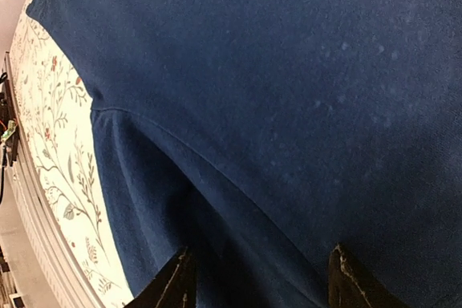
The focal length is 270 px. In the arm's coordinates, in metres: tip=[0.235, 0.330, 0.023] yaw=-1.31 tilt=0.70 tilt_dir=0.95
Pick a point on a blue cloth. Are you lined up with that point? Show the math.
Blue cloth: at (300, 87)
Spot straight below the gripper: (275, 247)
Offset right in the image ≈ 0.011 m
Offset up in the image ≈ 0.065 m
Image right, in the arm's axes = (cos(yaw), sin(yaw)) = (cos(-1.31), sin(-1.31)) = (0.258, -0.966)
Image up, in the arm's axes = (-sin(yaw), cos(yaw)) = (0.966, 0.258)
Move = offset right × image right + offset up × image up = 0.011 × (0.258, -0.966) + 0.065 × (0.966, 0.258) = (0.066, 0.006) m
Target = tip + move = (0.235, 0.330) + (0.066, 0.006) = (0.301, 0.336) m
Length of the move = √(0.066² + 0.006²) = 0.066 m
Lined up (within 0.02 m)? 0.066 ≥ 0.02, so no
